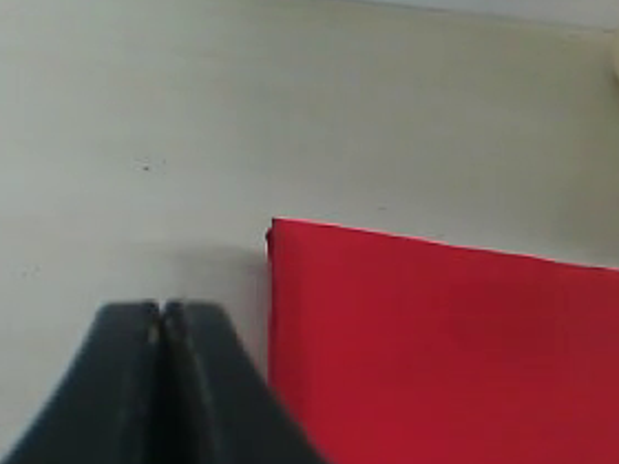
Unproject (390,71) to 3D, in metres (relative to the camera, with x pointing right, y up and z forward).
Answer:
(0.037, 0.073, 0.498)

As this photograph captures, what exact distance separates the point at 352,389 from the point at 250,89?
183 mm

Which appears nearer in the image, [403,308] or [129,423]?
[129,423]

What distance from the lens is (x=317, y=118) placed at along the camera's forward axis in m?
0.455

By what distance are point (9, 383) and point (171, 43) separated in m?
0.220

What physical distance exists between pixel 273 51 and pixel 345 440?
0.237m

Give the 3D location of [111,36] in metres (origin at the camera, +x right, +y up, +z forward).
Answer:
(-0.090, 0.089, 0.489)

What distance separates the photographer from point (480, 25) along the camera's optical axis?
1.798ft

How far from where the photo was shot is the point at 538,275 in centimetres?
38.0

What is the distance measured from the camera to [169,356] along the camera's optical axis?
103mm

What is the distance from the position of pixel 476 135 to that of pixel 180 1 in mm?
164

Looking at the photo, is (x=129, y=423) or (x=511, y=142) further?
(x=511, y=142)

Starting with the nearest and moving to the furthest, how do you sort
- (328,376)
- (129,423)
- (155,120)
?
(129,423), (328,376), (155,120)

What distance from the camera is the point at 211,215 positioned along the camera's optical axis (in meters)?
0.391

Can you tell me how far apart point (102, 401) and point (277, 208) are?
30.9cm

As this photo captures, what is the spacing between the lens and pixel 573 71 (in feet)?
1.710

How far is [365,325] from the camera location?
34.5 cm

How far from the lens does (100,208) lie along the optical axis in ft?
1.262

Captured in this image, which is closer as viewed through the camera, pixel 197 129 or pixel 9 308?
pixel 9 308

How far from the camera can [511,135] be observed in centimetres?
46.6

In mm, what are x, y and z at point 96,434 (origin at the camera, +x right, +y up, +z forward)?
(-17, -16, 88)

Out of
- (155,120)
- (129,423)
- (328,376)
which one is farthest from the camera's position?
(155,120)
